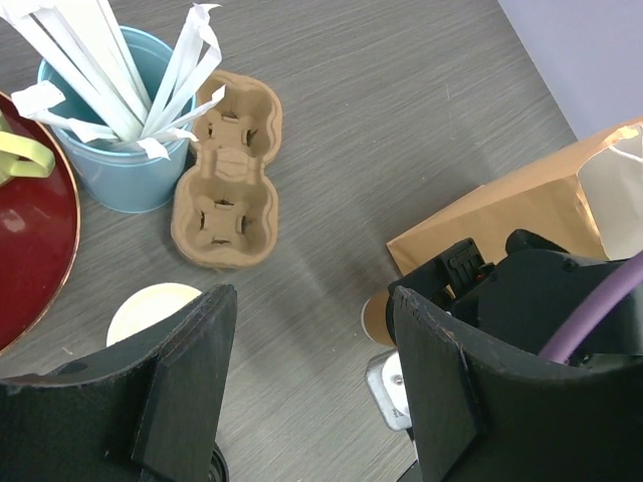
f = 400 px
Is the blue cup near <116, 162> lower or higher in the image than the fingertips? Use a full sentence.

In the image, the blue cup near <116, 162> appears higher than the fingertips.

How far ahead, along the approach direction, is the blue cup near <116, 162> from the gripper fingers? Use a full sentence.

The gripper's remaining advance to be level with the blue cup near <116, 162> is 15cm.

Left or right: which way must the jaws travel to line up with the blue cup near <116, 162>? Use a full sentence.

From the hand's current position, the blue cup near <116, 162> is to the left.

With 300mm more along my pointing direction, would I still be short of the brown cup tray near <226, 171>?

no

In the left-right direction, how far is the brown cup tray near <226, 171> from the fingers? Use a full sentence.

Taken left-right from the claw, the brown cup tray near <226, 171> is located 9cm to the left.

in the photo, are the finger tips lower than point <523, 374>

No.

